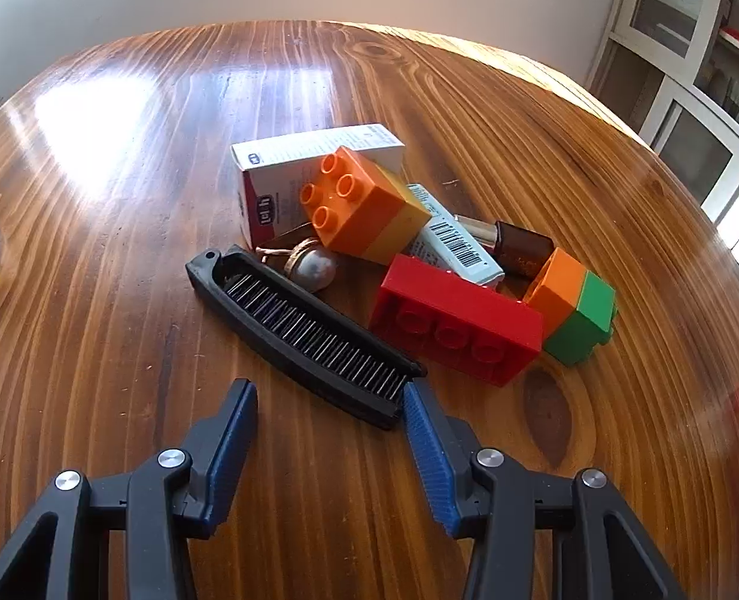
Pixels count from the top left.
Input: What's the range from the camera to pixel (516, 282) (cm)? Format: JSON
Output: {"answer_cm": 18.6}
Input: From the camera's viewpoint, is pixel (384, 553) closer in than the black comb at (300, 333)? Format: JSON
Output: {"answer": true}
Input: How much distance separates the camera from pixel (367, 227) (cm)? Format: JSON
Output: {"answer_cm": 14.0}
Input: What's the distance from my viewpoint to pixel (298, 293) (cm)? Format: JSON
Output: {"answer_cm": 14.0}
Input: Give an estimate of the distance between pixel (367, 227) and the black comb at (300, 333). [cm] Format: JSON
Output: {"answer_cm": 4.8}
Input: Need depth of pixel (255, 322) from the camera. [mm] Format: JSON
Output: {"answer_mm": 132}
